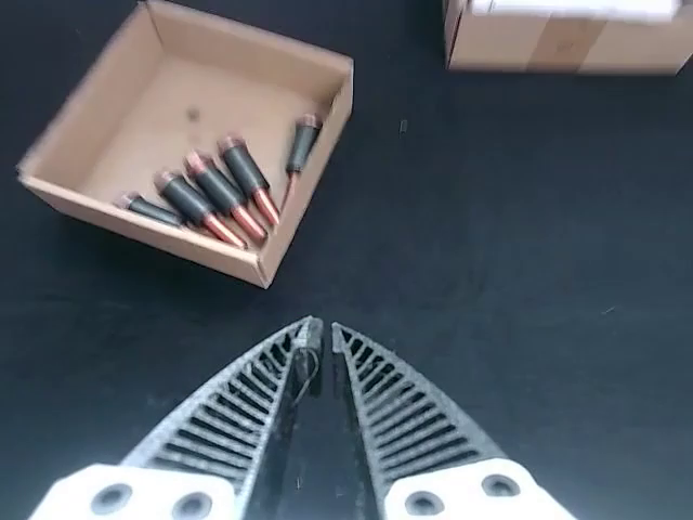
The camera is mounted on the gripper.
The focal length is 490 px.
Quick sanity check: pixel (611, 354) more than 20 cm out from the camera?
yes
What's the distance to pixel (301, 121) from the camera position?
33.5 cm
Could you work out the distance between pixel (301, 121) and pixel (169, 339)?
16.5 cm
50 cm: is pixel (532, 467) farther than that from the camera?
no
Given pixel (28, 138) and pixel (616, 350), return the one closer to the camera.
pixel (616, 350)
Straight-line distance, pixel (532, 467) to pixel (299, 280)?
16.8 cm
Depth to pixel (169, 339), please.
29.4 cm
